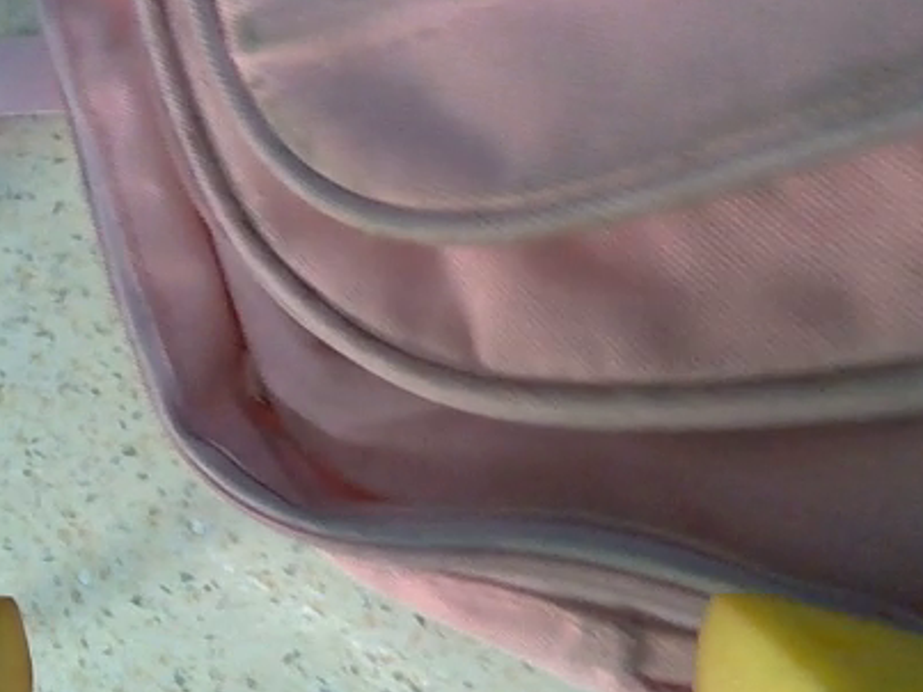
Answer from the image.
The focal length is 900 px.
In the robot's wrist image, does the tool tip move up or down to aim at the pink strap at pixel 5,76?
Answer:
Going by the hand-eye camera, the hand must shift toward the pink strap at pixel 5,76 up.
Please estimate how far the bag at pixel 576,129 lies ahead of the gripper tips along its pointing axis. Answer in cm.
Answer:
The bag lies ahead of the gripper tips, along the gripper axis, by 5.0 centimetres.
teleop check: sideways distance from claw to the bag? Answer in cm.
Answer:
The left/right displacement of the bag relative to the tool tip is 2.9 centimetres to the right.
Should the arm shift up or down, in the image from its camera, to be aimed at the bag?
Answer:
In my own camera frame, to point at the bag I have to go up.
